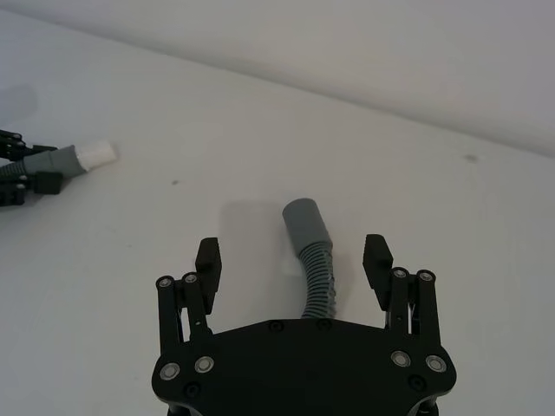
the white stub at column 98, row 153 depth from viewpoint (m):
0.305
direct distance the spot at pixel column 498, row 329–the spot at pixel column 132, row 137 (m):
0.343
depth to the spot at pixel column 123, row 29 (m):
0.430
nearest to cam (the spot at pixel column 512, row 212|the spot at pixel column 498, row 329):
spot at pixel column 498, row 329
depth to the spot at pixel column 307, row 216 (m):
0.247
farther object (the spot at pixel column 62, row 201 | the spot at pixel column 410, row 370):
spot at pixel column 62, row 201
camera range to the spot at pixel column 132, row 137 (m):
0.332
